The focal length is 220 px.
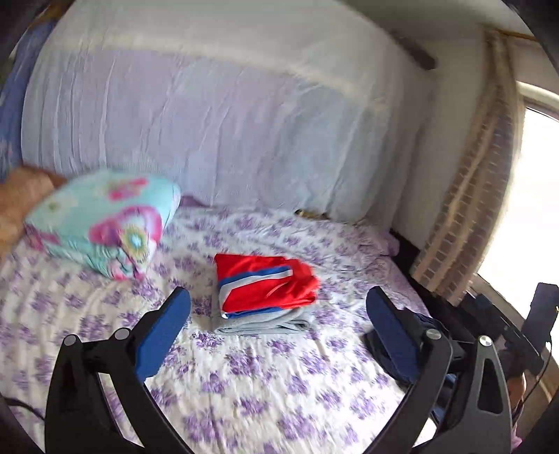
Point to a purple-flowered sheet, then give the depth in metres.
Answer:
(262,384), 0.325 metres

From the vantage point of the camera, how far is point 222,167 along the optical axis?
2.442 feet

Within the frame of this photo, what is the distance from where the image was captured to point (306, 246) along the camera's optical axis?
79.2 centimetres

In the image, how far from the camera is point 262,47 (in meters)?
0.564

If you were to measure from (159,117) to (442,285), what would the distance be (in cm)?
128.5

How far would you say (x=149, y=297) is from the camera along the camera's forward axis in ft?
1.301

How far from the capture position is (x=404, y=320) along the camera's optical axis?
0.072 metres

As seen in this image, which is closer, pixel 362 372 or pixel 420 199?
pixel 362 372

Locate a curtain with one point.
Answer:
[472,192]

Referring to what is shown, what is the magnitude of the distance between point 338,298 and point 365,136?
0.650 meters

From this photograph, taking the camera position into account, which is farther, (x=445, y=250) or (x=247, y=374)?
(x=445, y=250)

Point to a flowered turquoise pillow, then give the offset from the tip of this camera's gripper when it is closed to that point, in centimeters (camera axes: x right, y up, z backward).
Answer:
[105, 224], offset (-39.8, 4.7, -24.8)

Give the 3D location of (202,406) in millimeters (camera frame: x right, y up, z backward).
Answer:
(-125, -294, -248)

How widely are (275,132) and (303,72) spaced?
0.889 ft

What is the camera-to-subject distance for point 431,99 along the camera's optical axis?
0.761 metres

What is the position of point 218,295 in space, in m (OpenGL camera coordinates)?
(-0.124, -0.140, -0.426)

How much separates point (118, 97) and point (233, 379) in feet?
2.920

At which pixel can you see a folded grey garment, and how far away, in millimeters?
[266,323], 429 millimeters

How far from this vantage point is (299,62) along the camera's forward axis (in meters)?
0.620

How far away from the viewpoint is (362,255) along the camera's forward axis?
873 mm

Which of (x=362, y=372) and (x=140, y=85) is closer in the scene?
(x=362, y=372)
